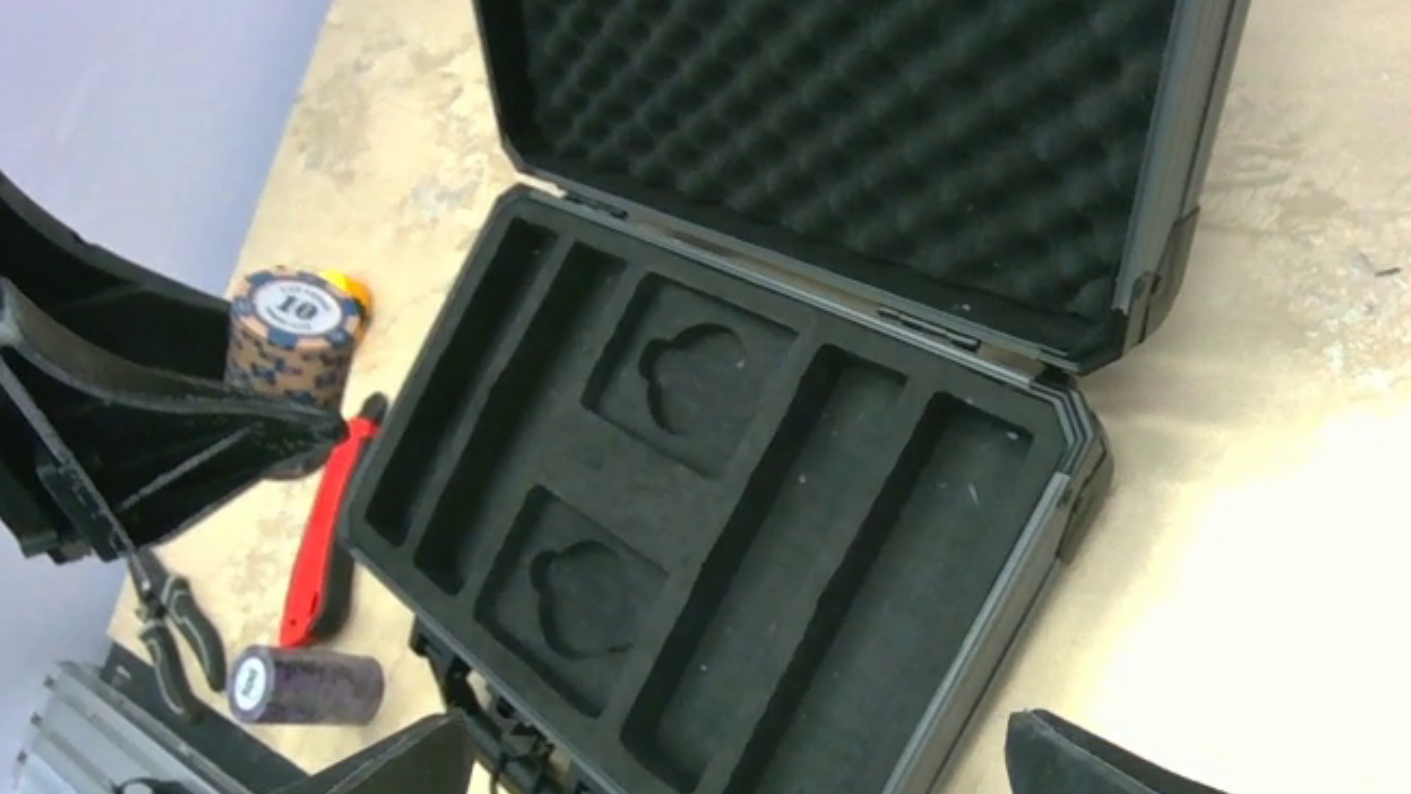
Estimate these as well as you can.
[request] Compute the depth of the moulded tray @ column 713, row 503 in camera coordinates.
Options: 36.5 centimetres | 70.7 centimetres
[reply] 36.5 centimetres
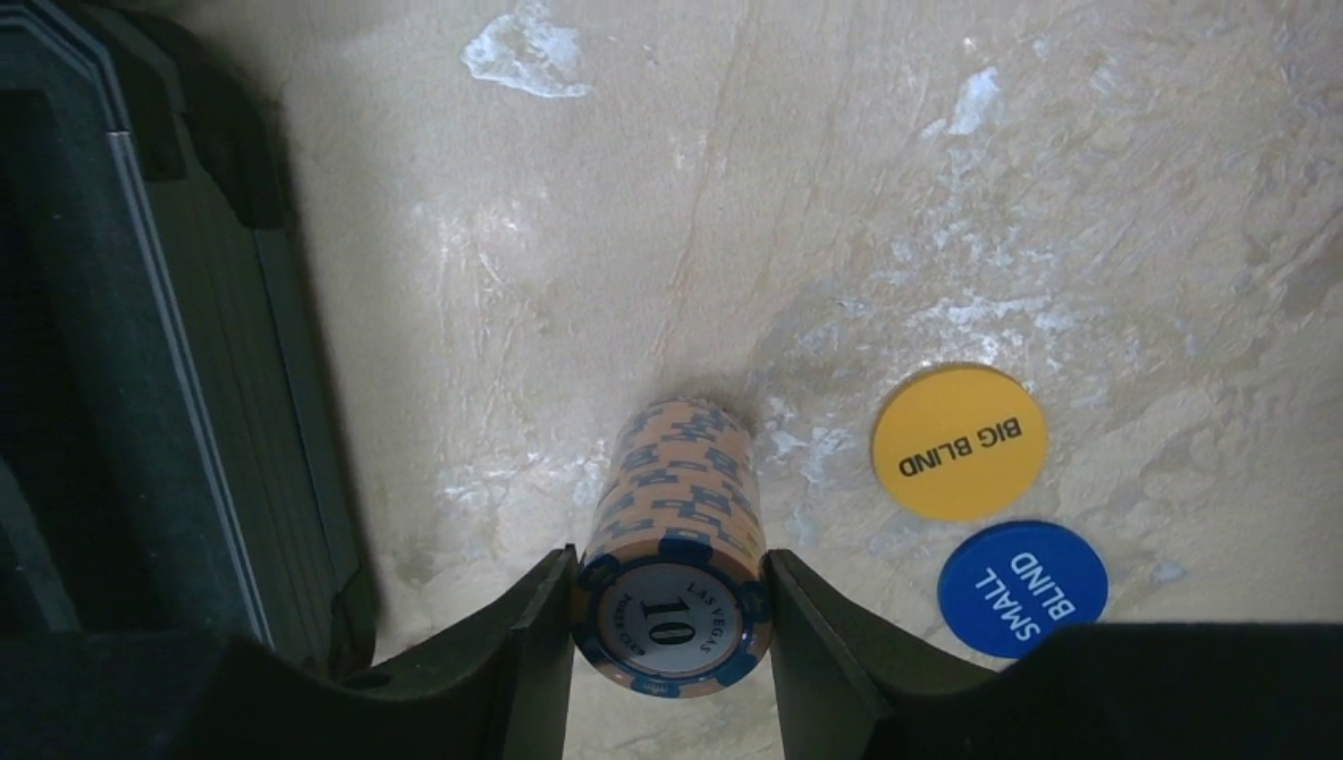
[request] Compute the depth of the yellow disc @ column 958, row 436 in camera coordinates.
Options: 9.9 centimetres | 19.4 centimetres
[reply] 19.4 centimetres
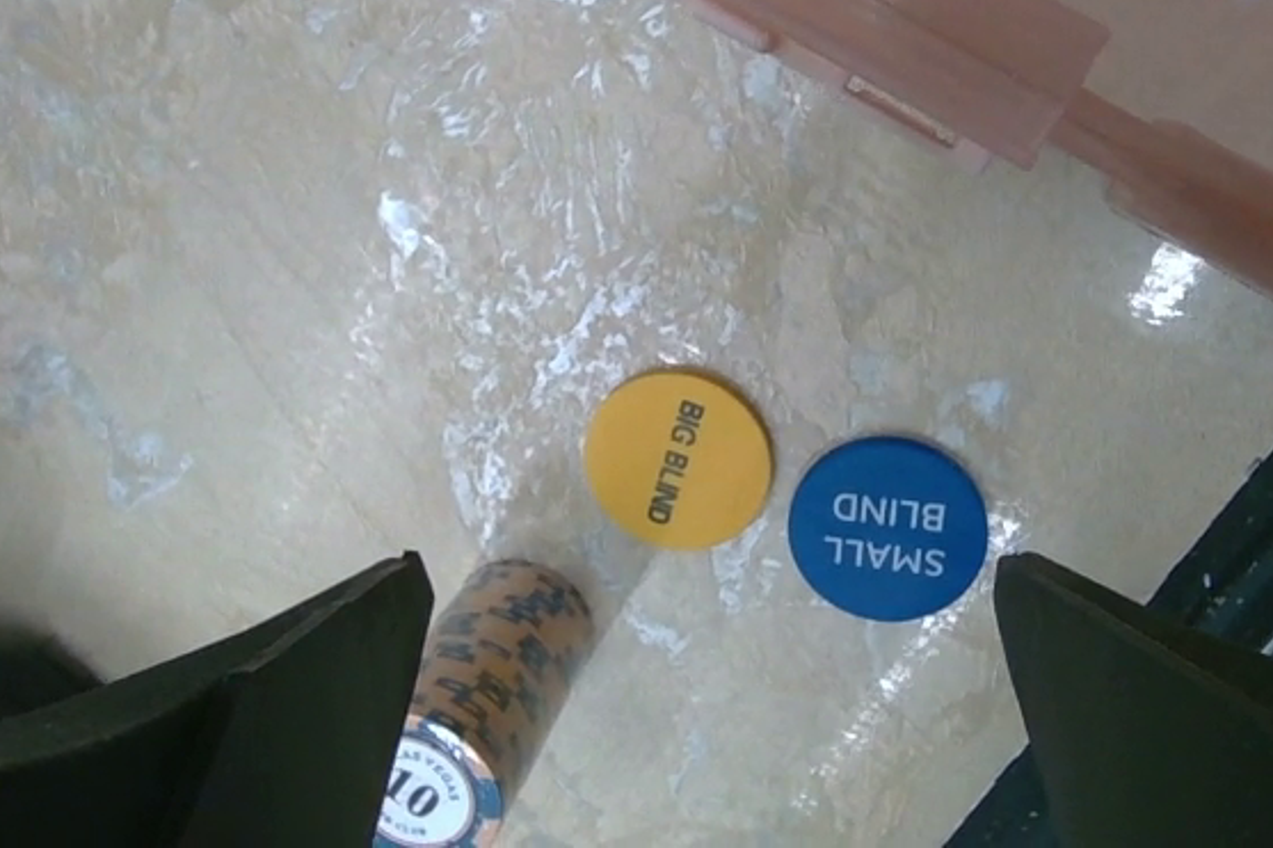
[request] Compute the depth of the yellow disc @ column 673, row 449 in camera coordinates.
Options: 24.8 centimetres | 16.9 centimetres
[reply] 24.8 centimetres
